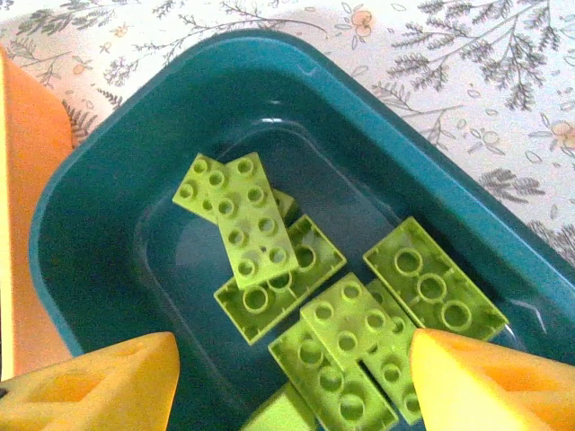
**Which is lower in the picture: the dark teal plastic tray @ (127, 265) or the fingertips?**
The fingertips are lower in the picture.

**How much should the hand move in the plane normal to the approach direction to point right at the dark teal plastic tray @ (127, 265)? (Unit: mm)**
Go 97mm left and 42mm down.

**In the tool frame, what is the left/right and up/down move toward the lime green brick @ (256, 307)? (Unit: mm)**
It's 18mm left and 46mm down in the gripper's frame.

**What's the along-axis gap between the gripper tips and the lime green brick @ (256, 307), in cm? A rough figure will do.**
The lime green brick @ (256, 307) is 7cm ahead.

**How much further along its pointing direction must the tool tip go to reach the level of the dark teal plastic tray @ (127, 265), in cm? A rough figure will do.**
About 11cm, forward only.

